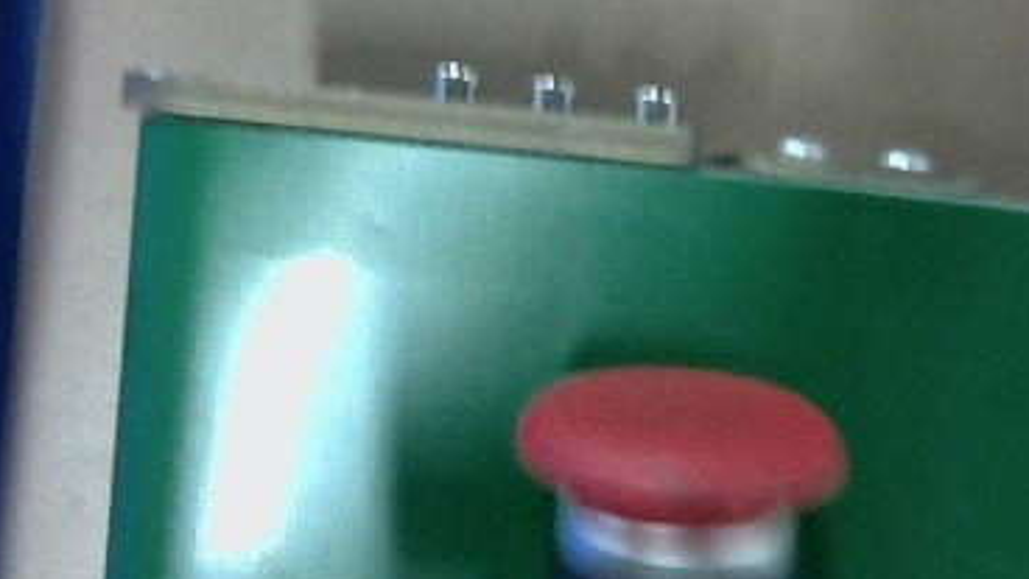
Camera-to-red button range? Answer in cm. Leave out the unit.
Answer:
16
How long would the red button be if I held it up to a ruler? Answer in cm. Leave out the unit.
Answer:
4
